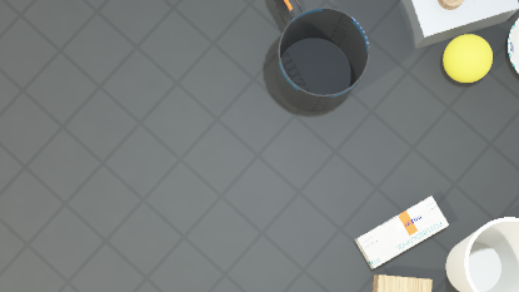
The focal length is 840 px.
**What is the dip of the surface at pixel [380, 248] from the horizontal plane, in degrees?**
approximately 0°

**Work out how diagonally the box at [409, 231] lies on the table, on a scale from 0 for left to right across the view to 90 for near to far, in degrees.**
approximately 30°

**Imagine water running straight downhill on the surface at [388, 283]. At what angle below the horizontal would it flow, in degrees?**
approximately 0°

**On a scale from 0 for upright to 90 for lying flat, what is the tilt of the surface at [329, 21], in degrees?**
approximately 1°

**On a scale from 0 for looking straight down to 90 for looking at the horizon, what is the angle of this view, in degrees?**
approximately 10°

